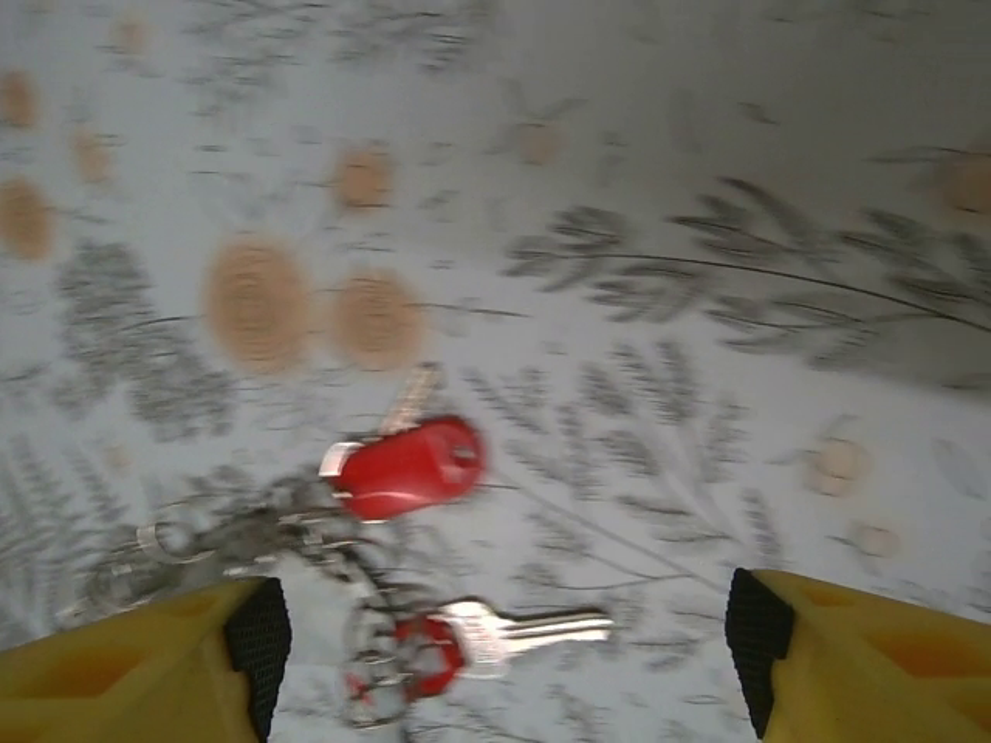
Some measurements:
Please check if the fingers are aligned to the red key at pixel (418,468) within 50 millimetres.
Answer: yes
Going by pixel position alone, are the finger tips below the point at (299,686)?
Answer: No.
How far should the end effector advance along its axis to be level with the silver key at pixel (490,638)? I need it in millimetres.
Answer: Approx. 57 millimetres.
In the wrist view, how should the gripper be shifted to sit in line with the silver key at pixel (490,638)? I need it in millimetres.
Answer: Go 4 millimetres left and 74 millimetres down.
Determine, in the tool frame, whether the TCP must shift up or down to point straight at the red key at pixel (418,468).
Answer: Move the gripper down.
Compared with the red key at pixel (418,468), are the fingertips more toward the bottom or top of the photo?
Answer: The fingertips are nearer the bottom of the photo than the red key at pixel (418,468).
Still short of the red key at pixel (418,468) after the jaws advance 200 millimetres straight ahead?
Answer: no
